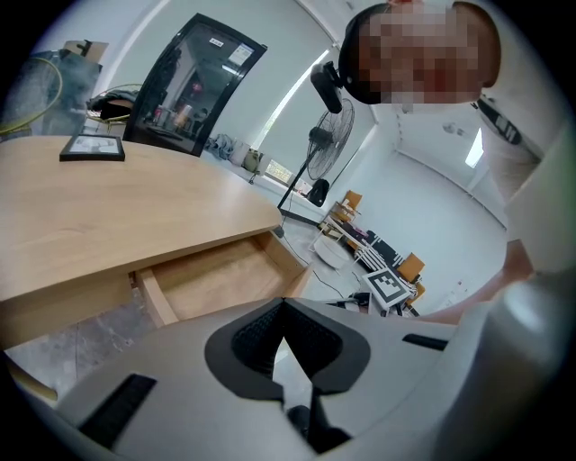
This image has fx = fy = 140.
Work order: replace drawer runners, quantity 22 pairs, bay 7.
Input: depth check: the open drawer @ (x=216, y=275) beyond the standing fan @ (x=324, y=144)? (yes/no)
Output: No.
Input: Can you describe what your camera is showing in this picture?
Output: A gripper is in front of a light wooden table with an open, empty drawer, in a white-walled room with a standing fan, a dark-framed glass door and a person whose face is blurred.
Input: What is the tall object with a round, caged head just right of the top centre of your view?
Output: A standing fan
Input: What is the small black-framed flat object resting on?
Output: It is on the light wooden tabletop.
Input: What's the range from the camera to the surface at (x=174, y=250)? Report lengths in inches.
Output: Close to 5.2 inches.
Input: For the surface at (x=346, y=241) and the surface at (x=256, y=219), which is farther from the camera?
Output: I'd go with the surface at (x=346, y=241).
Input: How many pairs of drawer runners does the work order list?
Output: 22 pairs
